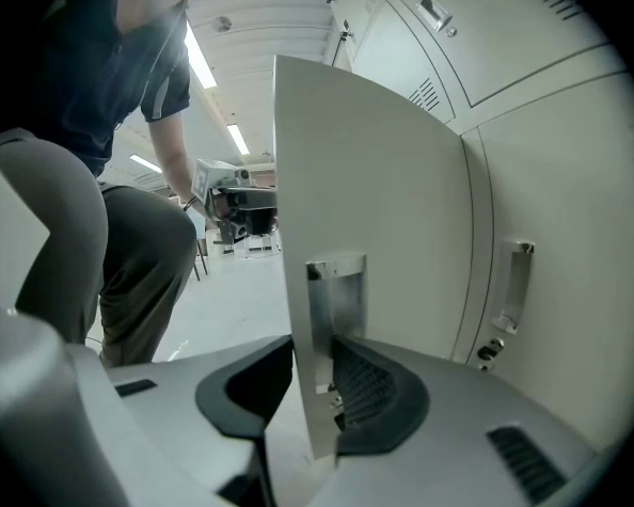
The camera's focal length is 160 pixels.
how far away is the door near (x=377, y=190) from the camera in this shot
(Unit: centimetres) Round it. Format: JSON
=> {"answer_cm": 10}
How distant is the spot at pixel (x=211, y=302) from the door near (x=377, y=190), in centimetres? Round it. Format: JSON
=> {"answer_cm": 109}
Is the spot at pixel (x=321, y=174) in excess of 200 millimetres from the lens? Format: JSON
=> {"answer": false}
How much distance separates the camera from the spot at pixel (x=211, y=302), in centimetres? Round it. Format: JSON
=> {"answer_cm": 87}
